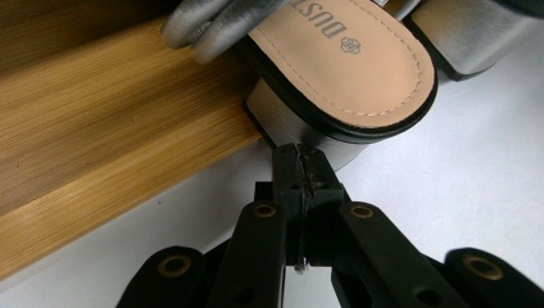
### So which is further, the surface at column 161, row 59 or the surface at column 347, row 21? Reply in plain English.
I'd go with the surface at column 161, row 59.

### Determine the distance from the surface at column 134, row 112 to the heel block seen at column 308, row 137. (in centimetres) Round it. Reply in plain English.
approx 9cm

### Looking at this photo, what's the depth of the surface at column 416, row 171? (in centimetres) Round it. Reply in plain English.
That's 15cm.

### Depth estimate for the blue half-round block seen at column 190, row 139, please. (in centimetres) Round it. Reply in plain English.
I can't find the blue half-round block in this picture.

